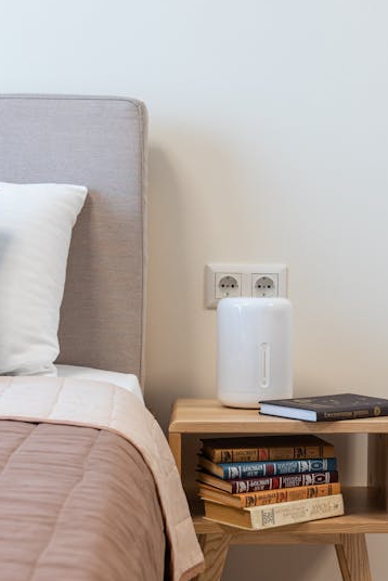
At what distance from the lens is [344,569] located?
1618 mm

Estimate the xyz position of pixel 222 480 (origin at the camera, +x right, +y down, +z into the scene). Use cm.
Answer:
(5, 33, 152)

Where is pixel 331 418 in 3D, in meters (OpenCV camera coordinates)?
(0.23, 0.22, 1.48)

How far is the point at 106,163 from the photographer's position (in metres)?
1.70

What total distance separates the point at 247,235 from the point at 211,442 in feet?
1.53

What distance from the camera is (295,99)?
1823 mm

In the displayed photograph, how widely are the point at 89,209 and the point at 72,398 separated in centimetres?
56

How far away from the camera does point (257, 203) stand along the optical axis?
72.0 inches

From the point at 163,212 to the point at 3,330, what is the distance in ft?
1.62

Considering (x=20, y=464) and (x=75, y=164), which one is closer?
(x=20, y=464)

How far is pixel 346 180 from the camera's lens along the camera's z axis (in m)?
1.83

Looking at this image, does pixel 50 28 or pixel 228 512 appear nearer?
pixel 228 512

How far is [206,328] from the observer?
183 cm

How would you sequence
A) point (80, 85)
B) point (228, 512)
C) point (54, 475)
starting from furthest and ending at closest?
point (80, 85) > point (228, 512) > point (54, 475)

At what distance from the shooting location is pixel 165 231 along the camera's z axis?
6.00ft

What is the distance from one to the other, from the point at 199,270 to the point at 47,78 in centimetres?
51

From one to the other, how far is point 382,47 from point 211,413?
0.86 meters

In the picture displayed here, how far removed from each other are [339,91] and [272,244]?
13.8 inches

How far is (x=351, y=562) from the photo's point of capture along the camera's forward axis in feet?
5.19

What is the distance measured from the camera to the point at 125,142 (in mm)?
1696

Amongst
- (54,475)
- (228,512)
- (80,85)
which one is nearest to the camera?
(54,475)

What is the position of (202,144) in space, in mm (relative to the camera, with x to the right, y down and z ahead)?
(17, -308, 1827)

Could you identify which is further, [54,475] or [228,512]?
[228,512]
